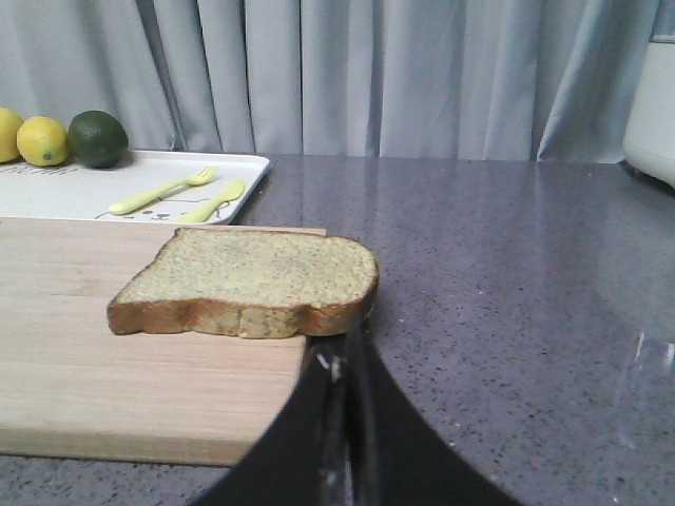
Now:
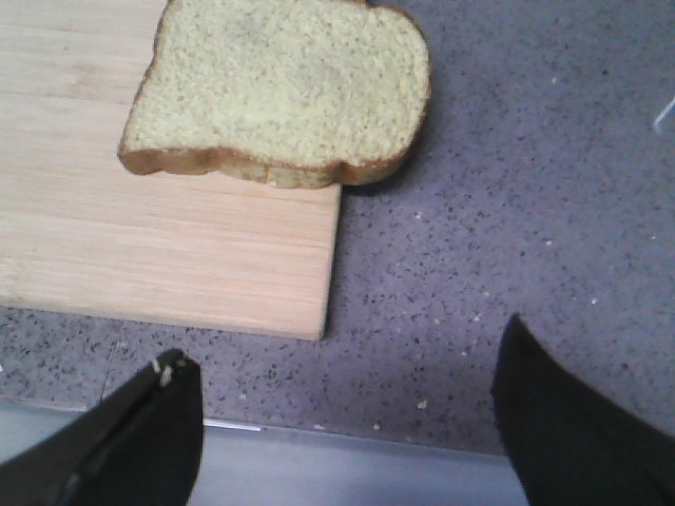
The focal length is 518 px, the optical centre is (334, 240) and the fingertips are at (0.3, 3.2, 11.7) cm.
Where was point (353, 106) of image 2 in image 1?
[315, 278]
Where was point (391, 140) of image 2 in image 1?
[348, 295]
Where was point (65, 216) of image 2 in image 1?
[40, 362]
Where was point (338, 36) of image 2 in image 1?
[303, 248]
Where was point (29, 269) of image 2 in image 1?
out of view
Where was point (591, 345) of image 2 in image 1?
[577, 463]
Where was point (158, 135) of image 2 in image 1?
[148, 295]
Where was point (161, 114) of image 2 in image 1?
[153, 285]
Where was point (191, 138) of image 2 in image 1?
[176, 295]
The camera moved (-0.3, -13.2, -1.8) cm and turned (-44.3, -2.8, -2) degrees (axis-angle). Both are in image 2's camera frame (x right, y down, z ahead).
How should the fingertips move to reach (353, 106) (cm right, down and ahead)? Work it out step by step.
In image 1: (315, 278)
Lens distortion: small
With the camera's turn undone = (315, 278) rotated by (44.3, 2.8, 2) degrees = (347, -197)
Parallax in y = -197 - 106 = -303 px
Pixels from centre = -197 - 240 = -437 px
Depth = (focal length × move down - pixels from centre × move ahead) / parallax = (518 × (-13.2) - (-437) × (-1.8)) / (-303) = (-6837.6 - 786.6) / (-303) = -7624.2 / (-303) = 25.2 cm
Right of the camera = (x - centre x) × depth / focal length = (353 - 334) × 25.2 / 518 = 0.9 cm
Down from the camera = (y - centre y) × depth / focal length = (106 - 240) × 25.2 / 518 = -6.5 cm
From the fingertips = (right, down, depth) - fingertips = (0.9, -6.5, 25.2) - (0.3, 3.2, 11.7) = (0.6, -9.7, 13.5) cm
Would the fingertips close on that exact spot? no
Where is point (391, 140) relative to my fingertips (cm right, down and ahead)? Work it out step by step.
In image 1: (348, 295)
Lens distortion: small
With the camera's turn undone = (348, 295) rotated by (44.3, 2.8, 2) degrees = (388, -167)
Parallax in y = -167 - 140 = -307 px
Pixels from centre = -167 - 240 = -407 px
Depth = (focal length × move down - pixels from centre × move ahead) / parallax = (518 × (-13.2) - (-407) × (-1.8)) / (-307) = (-6837.6 - 732.6) / (-307) = -7570.2 / (-307) = 24.7 cm
Right of the camera = (x - centre x) × depth / focal length = (391 - 334) × 24.7 / 518 = 2.7 cm
Down from the camera = (y - centre y) × depth / focal length = (140 - 240) × 24.7 / 518 = -4.8 cm
From the fingertips = (right, down, depth) - fingertips = (2.7, -4.8, 24.7) - (0.3, 3.2, 11.7) = (2.4, -8.0, 13.0) cm
Would the fingertips close on that exact spot? no
